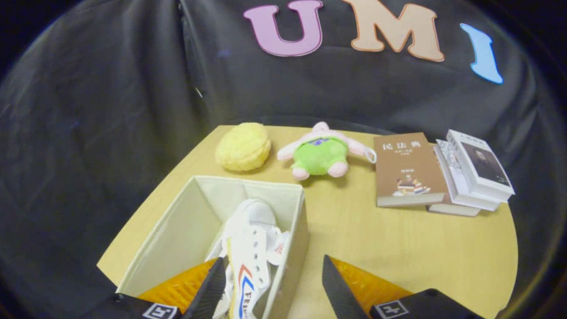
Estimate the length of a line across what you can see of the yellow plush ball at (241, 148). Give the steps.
Actual span: about 15.7 cm
Edge pixels: (215, 148), (271, 148)
Span in the image = 271 - 215 = 56 px
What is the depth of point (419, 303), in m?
0.061
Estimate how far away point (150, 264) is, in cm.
22.9
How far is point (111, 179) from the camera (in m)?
0.542
